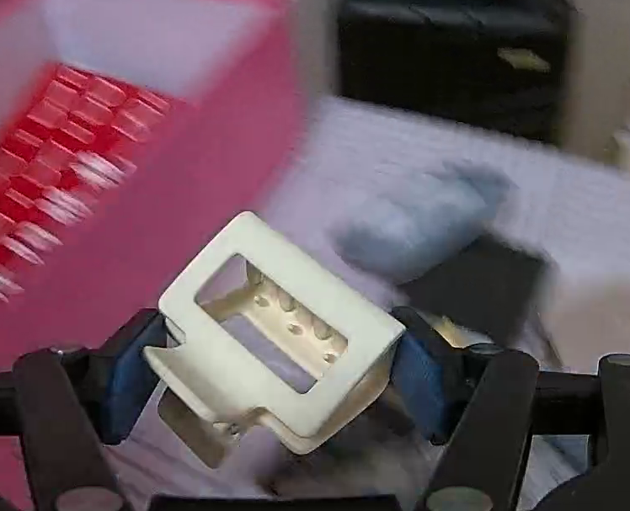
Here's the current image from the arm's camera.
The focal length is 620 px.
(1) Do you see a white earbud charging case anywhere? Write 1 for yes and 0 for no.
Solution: 0
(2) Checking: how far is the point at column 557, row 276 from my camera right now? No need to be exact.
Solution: 33 cm.
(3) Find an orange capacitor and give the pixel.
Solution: No orange capacitor in view, so I can't say.
